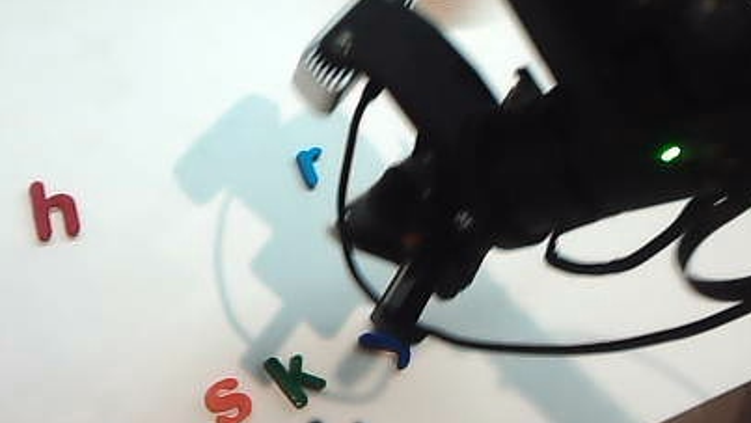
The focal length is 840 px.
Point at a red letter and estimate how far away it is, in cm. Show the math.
Location: (220, 397)
Edge pixels: (215, 385), (240, 421)
Size in pixels = sqrt((240 - 215)^2 + (421 - 385)^2) = 44 px
Actual size: about 2.3 cm
Depth = focal length * actual size / size in pixels = 840 * 2.3 / 44 = 43.9 cm
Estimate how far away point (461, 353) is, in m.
0.511
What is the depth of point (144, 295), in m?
0.446
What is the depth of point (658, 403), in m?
0.555
